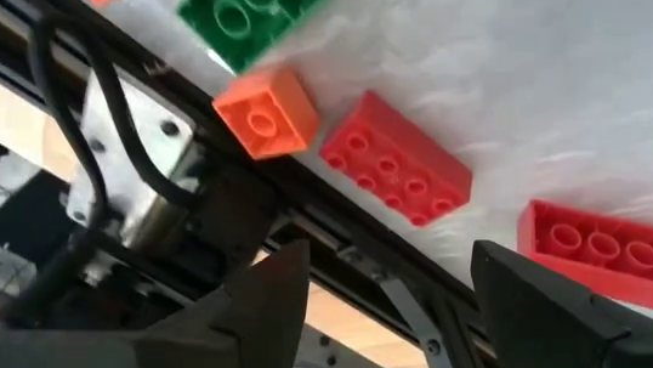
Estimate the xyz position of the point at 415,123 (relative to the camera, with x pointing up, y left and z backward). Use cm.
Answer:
(2.7, -4.0, -17.3)

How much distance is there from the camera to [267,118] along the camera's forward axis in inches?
6.69

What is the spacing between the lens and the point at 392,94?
0.547ft

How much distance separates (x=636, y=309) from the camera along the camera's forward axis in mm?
205

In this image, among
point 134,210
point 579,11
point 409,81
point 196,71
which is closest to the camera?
point 579,11

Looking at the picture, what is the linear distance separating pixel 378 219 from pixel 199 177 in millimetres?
101

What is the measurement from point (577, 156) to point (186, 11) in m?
0.163

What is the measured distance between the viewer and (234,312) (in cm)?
6.7

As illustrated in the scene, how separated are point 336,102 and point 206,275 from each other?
3.77 inches

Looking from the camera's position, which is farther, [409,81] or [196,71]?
[196,71]

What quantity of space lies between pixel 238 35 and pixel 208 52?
0.046 m

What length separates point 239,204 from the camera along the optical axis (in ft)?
0.597

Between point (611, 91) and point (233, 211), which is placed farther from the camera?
point (233, 211)

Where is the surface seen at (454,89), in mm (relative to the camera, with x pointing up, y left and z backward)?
(38, -51, -155)

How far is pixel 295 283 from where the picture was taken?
0.297 ft

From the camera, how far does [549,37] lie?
13.0 centimetres

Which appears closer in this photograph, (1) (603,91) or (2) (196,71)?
(1) (603,91)

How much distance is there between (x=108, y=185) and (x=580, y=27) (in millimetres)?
238

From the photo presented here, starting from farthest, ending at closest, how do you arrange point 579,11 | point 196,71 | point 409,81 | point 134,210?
1. point 134,210
2. point 196,71
3. point 409,81
4. point 579,11

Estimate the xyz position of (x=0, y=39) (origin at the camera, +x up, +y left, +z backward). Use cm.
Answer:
(7.3, 16.5, -20.6)

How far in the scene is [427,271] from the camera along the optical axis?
23.8 cm

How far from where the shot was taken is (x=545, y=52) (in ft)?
0.439

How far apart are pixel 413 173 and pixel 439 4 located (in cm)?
6.6
